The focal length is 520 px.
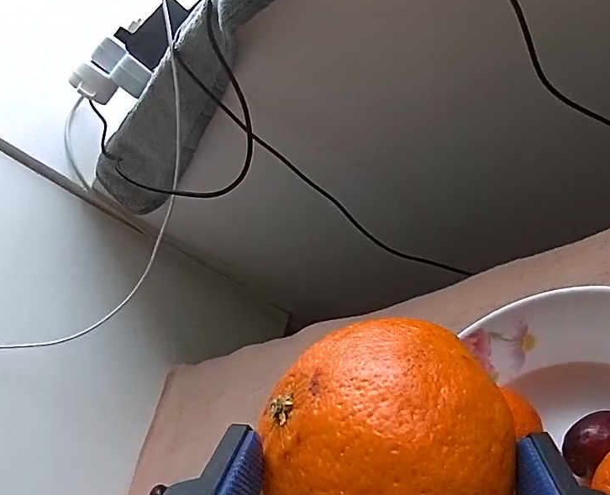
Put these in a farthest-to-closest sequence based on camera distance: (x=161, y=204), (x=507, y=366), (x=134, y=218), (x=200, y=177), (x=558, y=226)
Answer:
(x=134, y=218) → (x=161, y=204) → (x=200, y=177) → (x=558, y=226) → (x=507, y=366)

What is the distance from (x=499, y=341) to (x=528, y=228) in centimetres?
25.0

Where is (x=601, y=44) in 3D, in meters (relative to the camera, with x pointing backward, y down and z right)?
(-0.259, -0.129, 0.171)

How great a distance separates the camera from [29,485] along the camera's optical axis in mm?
446

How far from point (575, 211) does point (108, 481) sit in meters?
0.536

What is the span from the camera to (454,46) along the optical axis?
0.300 metres

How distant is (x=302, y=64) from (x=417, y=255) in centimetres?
22.4

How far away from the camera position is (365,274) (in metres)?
0.546

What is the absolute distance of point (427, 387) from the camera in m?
0.106

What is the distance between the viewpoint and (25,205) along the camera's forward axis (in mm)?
544

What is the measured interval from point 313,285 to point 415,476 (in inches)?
20.05

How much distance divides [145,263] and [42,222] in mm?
140

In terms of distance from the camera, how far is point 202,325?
63.5 centimetres

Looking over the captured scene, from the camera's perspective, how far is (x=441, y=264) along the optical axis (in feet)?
1.603

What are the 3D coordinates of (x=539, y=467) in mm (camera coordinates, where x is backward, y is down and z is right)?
(-90, 44, 47)

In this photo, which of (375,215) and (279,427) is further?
(375,215)

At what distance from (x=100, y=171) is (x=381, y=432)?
0.511 meters

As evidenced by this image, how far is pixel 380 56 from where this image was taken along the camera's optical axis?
325 millimetres

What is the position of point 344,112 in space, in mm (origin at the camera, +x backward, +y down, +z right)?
(-372, -100, 27)

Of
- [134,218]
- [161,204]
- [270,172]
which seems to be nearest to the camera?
[270,172]

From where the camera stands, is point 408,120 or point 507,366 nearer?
point 507,366

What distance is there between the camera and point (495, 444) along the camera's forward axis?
102 millimetres

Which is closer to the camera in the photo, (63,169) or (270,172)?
(270,172)
